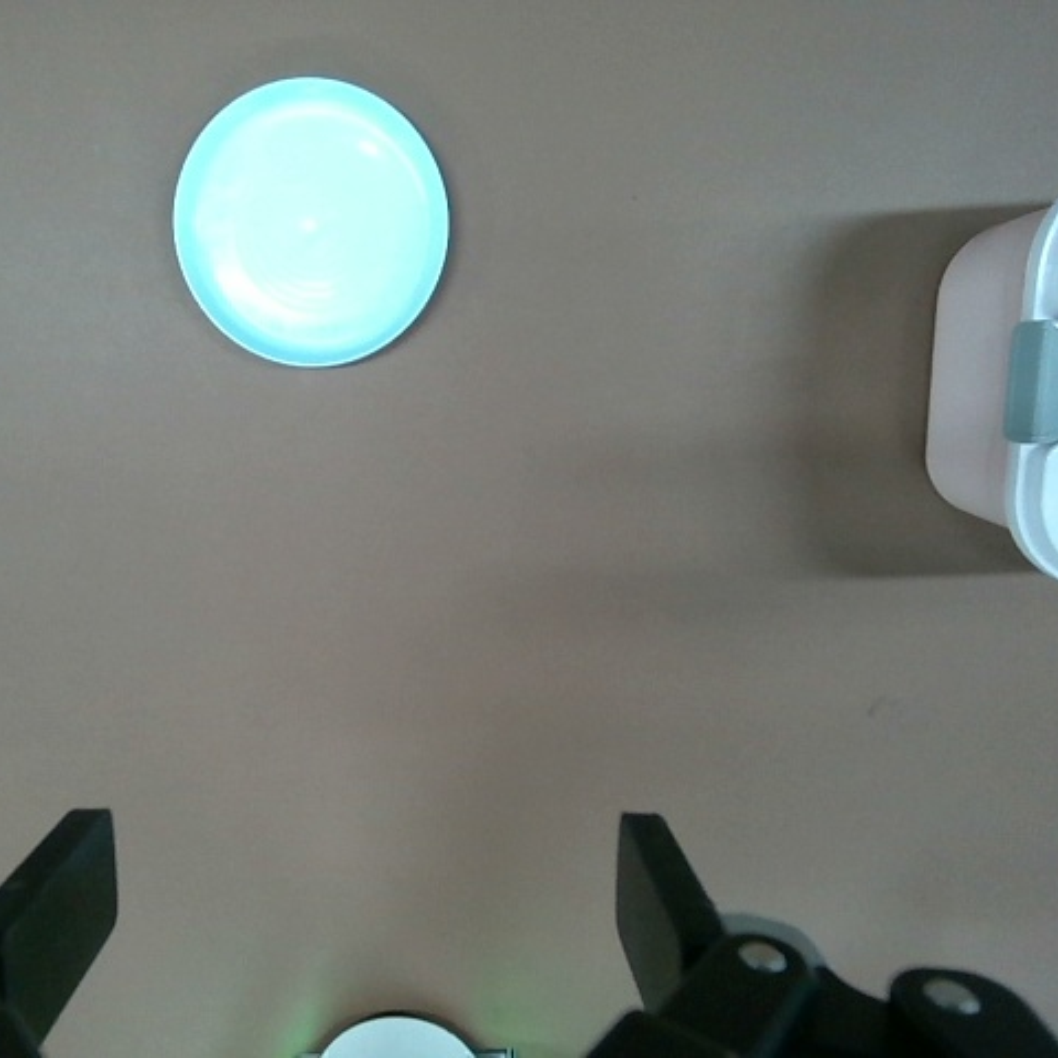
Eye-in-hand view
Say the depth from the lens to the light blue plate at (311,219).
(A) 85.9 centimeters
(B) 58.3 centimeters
(B) 58.3 centimeters
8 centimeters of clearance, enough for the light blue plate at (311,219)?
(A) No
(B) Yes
(A) No
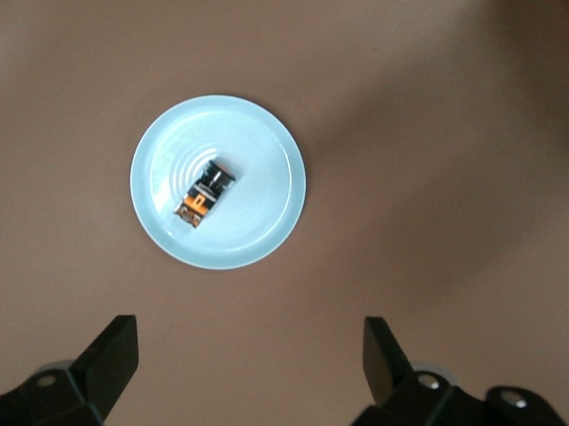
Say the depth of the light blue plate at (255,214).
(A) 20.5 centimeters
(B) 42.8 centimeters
(B) 42.8 centimeters
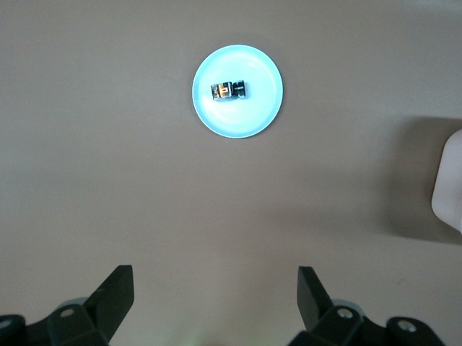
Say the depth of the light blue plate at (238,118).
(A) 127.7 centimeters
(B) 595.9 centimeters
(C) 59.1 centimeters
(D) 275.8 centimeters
(C) 59.1 centimeters
